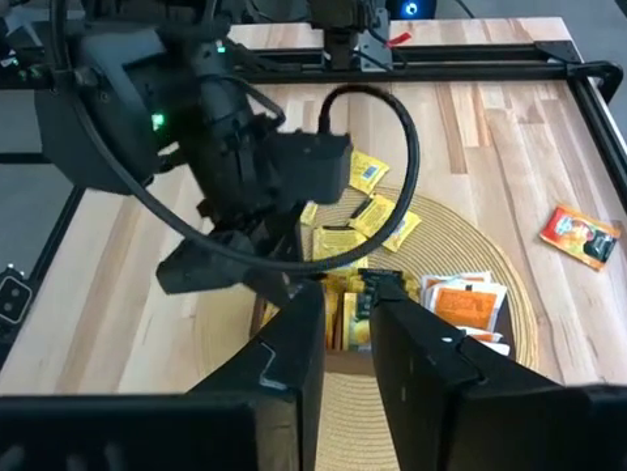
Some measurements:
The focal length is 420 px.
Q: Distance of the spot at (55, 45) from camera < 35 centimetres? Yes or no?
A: yes
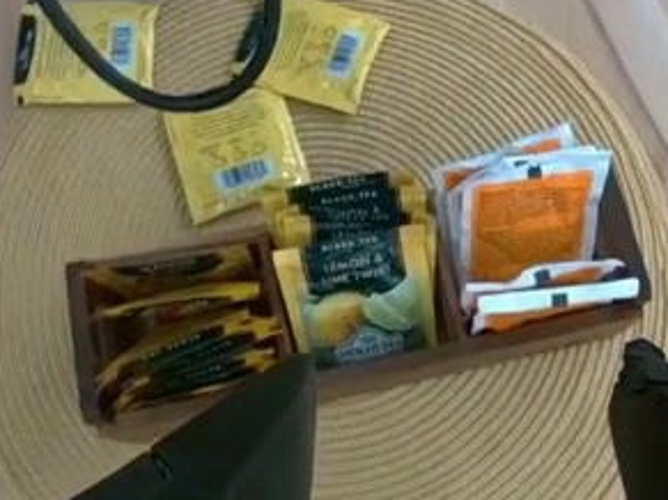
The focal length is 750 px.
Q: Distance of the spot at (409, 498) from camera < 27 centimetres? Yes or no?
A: no
